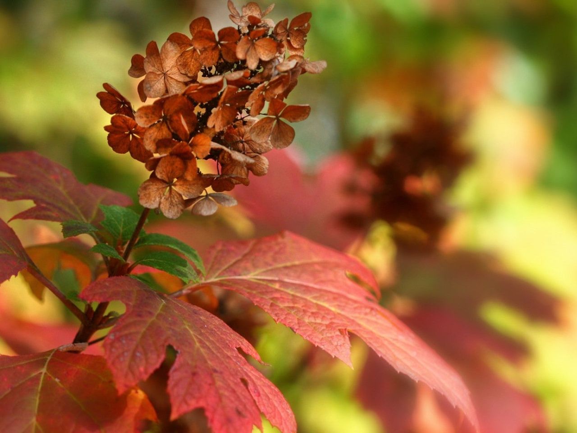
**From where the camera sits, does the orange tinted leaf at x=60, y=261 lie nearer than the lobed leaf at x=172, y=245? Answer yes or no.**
no

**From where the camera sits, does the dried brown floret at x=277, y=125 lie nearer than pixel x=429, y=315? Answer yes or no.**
yes

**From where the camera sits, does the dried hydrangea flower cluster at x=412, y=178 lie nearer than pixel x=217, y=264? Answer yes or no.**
no

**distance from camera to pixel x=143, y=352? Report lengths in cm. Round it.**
41

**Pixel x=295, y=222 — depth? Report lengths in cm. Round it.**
83

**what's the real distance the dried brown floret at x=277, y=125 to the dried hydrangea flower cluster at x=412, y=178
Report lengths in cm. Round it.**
40

